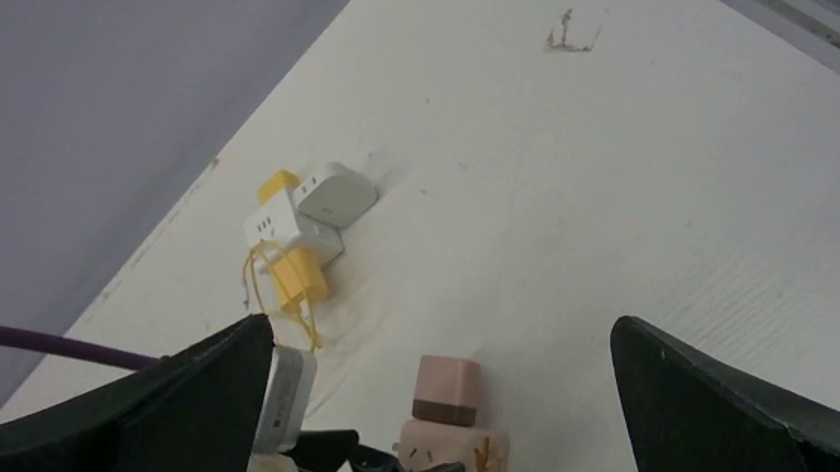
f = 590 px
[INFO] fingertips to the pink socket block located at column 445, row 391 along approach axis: 10.9 cm
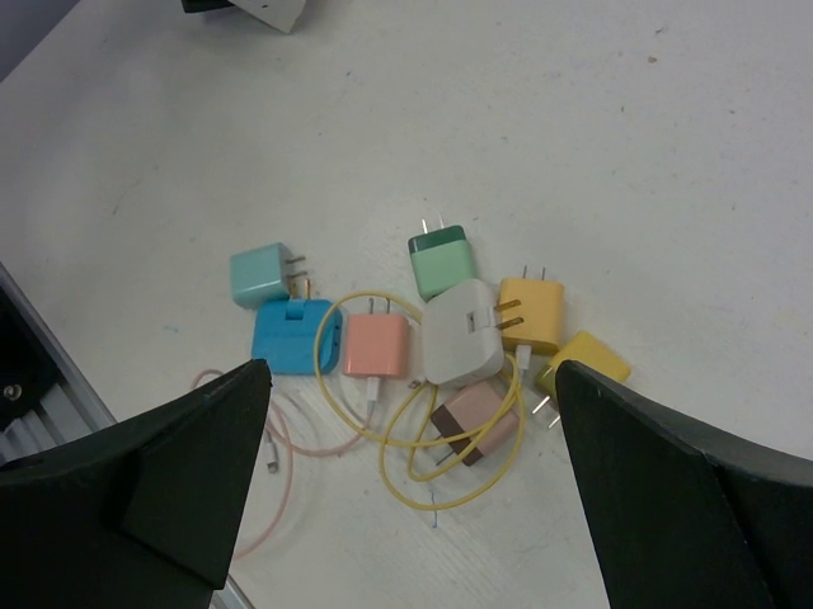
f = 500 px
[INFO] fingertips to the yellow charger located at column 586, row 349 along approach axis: 9.7 cm
